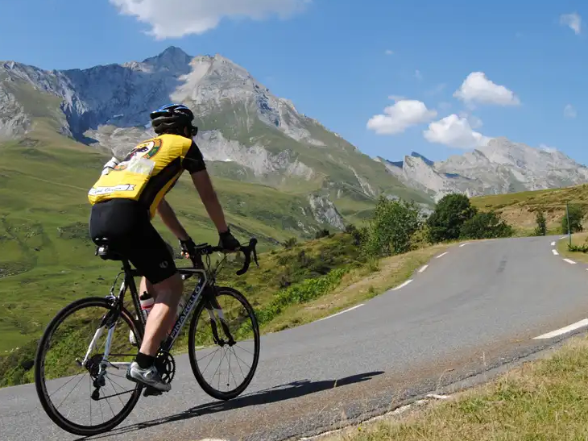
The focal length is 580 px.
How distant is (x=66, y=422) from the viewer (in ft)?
14.0

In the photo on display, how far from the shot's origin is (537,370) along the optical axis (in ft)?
17.1

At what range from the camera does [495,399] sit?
435cm

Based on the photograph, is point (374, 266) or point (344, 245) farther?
point (344, 245)

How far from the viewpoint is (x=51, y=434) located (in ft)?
14.5

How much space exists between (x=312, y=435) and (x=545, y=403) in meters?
1.66

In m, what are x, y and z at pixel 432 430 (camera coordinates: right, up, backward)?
(0.85, -1.30, -3.61)

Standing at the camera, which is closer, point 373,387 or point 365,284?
point 373,387

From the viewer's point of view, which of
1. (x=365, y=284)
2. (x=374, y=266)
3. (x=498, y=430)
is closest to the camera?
(x=498, y=430)

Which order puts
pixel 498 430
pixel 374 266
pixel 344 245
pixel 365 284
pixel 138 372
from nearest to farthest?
pixel 498 430, pixel 138 372, pixel 365 284, pixel 374 266, pixel 344 245

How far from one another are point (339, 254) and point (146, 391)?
217ft

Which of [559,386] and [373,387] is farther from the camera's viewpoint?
[373,387]

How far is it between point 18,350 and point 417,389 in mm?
54965

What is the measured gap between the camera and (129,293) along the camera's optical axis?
188 inches

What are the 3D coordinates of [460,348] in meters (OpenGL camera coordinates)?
(2.11, -1.63, -7.42)

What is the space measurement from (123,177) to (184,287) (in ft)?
3.45

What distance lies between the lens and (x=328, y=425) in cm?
419

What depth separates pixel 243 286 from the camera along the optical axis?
56123 mm

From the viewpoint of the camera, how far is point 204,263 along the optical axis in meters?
5.50

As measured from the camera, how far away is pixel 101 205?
4338mm

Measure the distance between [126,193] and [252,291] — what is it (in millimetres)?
49210

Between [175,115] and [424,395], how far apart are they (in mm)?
3167

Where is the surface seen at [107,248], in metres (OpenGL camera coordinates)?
(-1.40, -0.21, -4.33)
